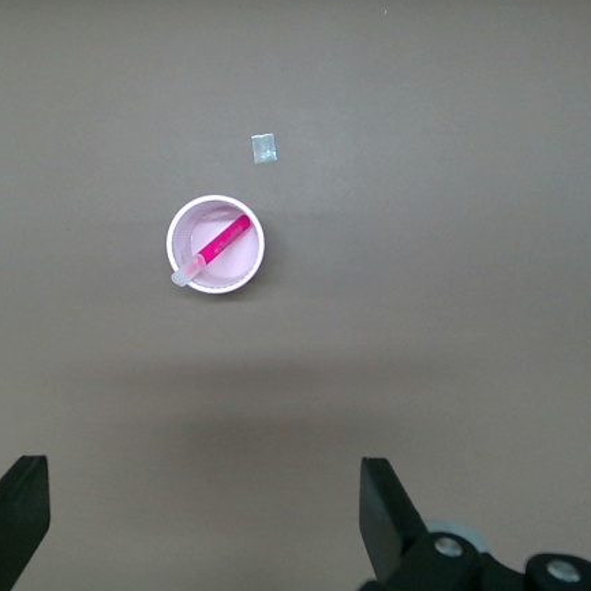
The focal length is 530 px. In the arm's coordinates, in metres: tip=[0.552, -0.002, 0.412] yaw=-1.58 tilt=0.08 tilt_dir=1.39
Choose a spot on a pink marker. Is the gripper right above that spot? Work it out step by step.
Pink marker: pixel (240, 225)
Spot straight below the gripper: (262, 298)
Error right in the picture ≈ -0.019 m
Error up in the picture ≈ 0.079 m
Picture right, in the arm's axes = (cos(yaw), sin(yaw)) = (cos(-1.58), sin(-1.58)) = (-0.009, -1.000)
Picture up, in the arm's axes = (-sin(yaw), cos(yaw)) = (1.000, -0.009)
Move = error right × picture right + error up × picture up = -0.019 × (-0.009, -1.000) + 0.079 × (1.000, -0.009) = (0.079, 0.018) m
New position = tip + move = (0.552, -0.002) + (0.079, 0.018) = (0.631, 0.016) m
Distance to move = √(0.079² + 0.018²) = 0.081 m
Lined up (within 0.02 m)? 0.081 ≥ 0.02, so no
